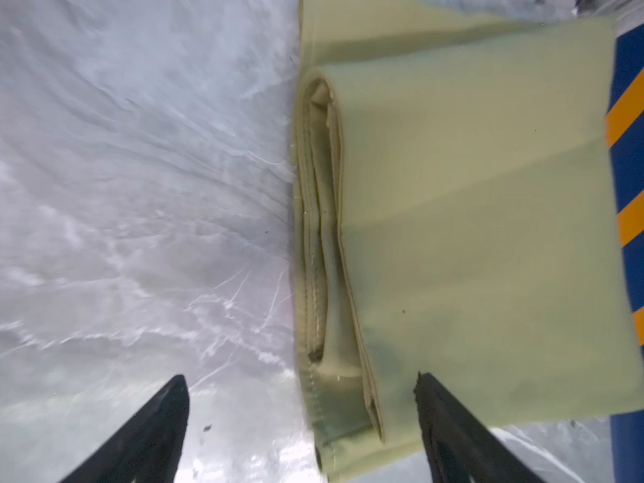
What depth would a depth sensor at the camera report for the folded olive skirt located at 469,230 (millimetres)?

147 mm

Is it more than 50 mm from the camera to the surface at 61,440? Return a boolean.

true

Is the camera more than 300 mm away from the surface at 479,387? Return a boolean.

false

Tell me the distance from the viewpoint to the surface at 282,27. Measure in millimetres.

143 mm

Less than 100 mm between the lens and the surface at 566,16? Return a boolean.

false

